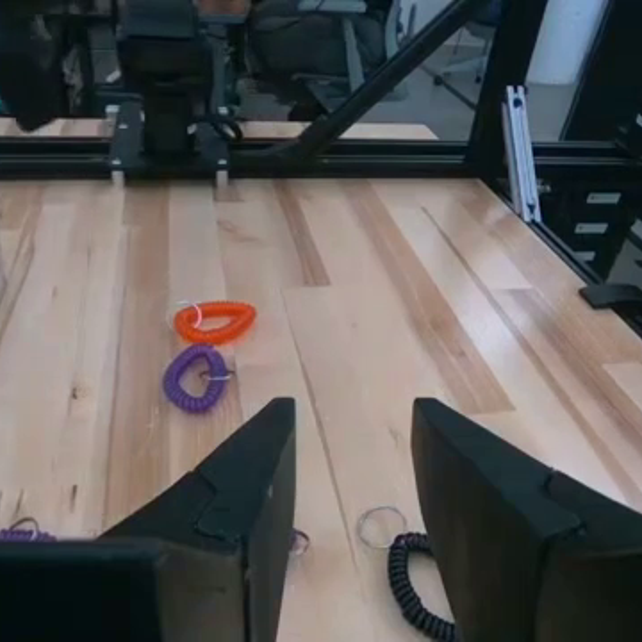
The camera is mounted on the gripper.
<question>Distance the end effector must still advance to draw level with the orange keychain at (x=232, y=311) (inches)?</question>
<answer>About 13 in, forward only.</answer>
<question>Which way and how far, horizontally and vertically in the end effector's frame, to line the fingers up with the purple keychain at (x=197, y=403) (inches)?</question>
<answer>Shift 3 in left and 4 in down.</answer>
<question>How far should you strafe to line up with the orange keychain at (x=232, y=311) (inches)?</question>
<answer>Roughly 3 in left.</answer>
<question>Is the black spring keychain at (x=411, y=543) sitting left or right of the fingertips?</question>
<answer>Right, judging by the image.</answer>
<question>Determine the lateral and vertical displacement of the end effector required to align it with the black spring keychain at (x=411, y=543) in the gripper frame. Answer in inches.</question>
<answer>You'd move 2 in right and 6 in down.</answer>
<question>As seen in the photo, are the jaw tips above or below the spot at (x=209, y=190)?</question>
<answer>In the photo, the jaw tips are below the spot at (x=209, y=190).</answer>
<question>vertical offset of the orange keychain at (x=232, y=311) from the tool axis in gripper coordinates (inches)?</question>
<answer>Move 3 in down.</answer>
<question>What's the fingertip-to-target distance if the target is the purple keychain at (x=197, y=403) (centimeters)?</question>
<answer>approx 26 cm</answer>
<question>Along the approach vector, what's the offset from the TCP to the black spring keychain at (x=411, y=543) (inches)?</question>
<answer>About 6 in along the axis.</answer>
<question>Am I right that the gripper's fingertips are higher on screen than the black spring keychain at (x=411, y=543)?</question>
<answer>Yes.</answer>
